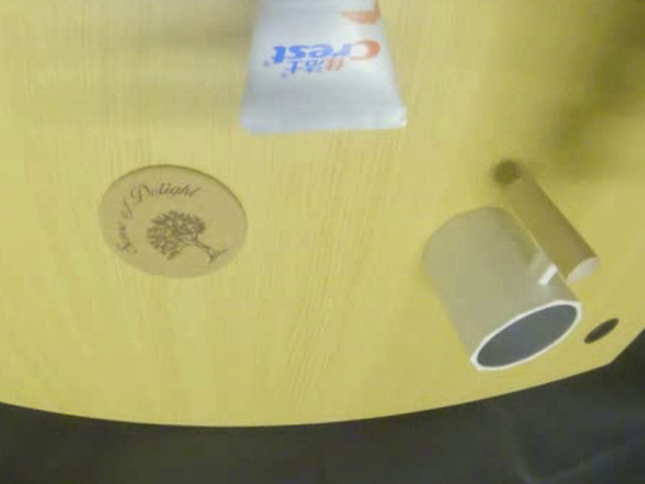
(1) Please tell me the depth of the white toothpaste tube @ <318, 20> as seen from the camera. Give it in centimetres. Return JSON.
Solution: {"answer_cm": 10.3}
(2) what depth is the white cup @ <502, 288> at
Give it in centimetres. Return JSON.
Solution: {"answer_cm": 27.1}
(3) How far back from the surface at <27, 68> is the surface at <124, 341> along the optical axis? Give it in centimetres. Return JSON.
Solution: {"answer_cm": 19.0}
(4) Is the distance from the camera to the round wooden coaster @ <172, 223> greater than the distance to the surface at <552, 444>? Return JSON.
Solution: {"answer": false}
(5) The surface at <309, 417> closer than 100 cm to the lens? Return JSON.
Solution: {"answer": true}
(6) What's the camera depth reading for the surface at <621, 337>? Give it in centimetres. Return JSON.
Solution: {"answer_cm": 58.5}
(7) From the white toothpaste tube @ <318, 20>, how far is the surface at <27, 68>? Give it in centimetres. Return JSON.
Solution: {"answer_cm": 19.3}
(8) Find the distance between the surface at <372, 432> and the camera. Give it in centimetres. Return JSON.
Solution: {"answer_cm": 64.3}
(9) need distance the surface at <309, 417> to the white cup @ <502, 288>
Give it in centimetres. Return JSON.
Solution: {"answer_cm": 39.4}
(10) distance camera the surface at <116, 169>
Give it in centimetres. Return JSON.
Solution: {"answer_cm": 25.6}
